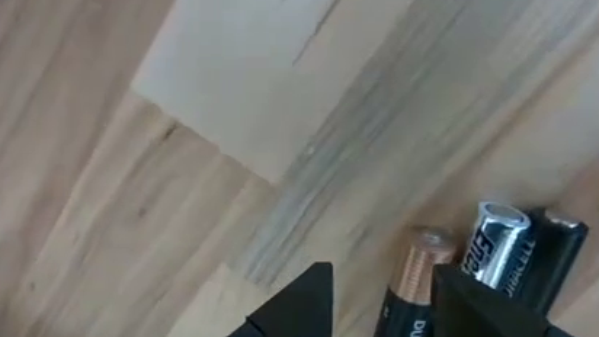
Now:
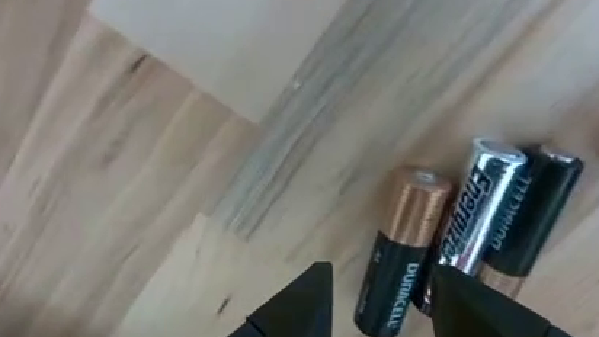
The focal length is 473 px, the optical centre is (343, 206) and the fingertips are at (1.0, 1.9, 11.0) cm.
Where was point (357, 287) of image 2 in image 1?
out of view
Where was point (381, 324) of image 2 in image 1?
out of view
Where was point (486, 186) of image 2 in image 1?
[489, 249]
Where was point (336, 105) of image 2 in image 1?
[349, 168]
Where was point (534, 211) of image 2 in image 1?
[540, 273]
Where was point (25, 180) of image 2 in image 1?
[70, 230]
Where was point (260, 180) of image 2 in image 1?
[278, 236]
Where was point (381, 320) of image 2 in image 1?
out of view
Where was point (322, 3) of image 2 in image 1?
[334, 79]
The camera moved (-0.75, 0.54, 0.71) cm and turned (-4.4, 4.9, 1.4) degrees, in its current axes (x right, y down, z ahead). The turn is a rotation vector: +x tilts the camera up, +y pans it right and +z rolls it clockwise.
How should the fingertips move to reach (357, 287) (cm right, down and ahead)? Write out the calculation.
In image 1: out of view, so can't triangulate
Depth by eye ≈ 14.0 cm
Right of the camera = (x - centre x) * depth / focal length = (357 - 343) * 14.0 / 473 = 0.4 cm
Down from the camera = (y - centre y) * depth / focal length = (287 - 206) * 14.0 / 473 = 2.4 cm
From the fingertips = (right, down, depth) - fingertips = (0.4, 2.4, 14.0) - (1.0, 1.9, 11.0) = (-0.6, 0.5, 3.0) cm
Is that point where the fingertips would close? no
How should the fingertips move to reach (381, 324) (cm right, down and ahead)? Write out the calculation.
In image 1: out of view, so can't triangulate
Depth by eye ≈ 12.9 cm
Right of the camera = (x - centre x) * depth / focal length = (381 - 343) * 12.9 / 473 = 1.0 cm
Down from the camera = (y - centre y) * depth / focal length = (324 - 206) * 12.9 / 473 = 3.2 cm
From the fingertips = (right, down, depth) - fingertips = (1.0, 3.2, 12.9) - (1.0, 1.9, 11.0) = (0.0, 1.3, 1.9) cm
Is that point where the fingertips would close? no
